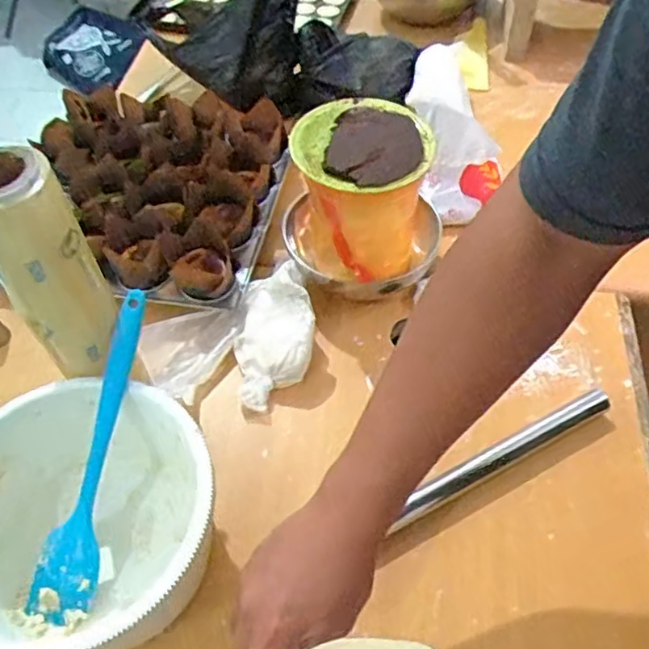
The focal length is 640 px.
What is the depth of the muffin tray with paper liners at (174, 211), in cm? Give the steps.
Endpoints: (31, 143), (284, 143)
True size ~ 30.4 cm
Size in the image = 284 - 31 = 253 px
Distance = focal length * true size / size in the image = 640 * 30.4 / 253 = 76.9 cm
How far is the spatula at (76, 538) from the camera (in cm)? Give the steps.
Endpoints: (146, 299), (42, 619)
True size ~ 27.0 cm
Size in the image = sqrt((146 - 42)**2 + (619 - 299)**2) = 336 px
Distance = focal length * true size / size in the image = 640 * 27.0 / 336 = 51.4 cm
